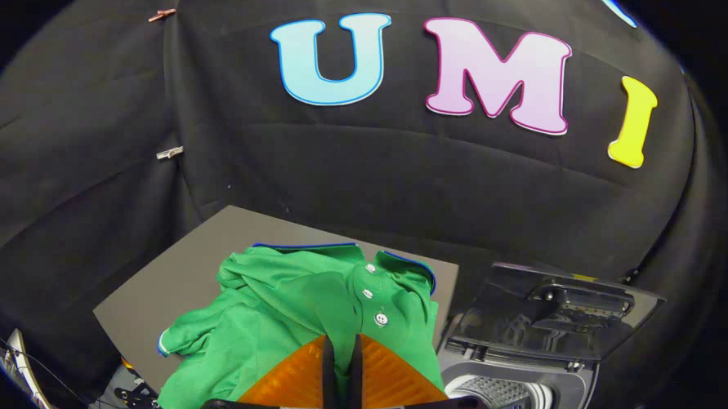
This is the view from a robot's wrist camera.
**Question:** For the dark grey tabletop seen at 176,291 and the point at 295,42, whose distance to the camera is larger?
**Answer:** The point at 295,42.

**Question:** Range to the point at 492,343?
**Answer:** About 35.4 centimeters.

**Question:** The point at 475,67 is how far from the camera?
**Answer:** About 50.3 centimeters.

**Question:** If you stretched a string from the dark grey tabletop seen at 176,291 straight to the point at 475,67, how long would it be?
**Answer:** About 73.0 centimeters.

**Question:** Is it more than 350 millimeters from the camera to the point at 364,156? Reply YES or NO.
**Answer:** YES.

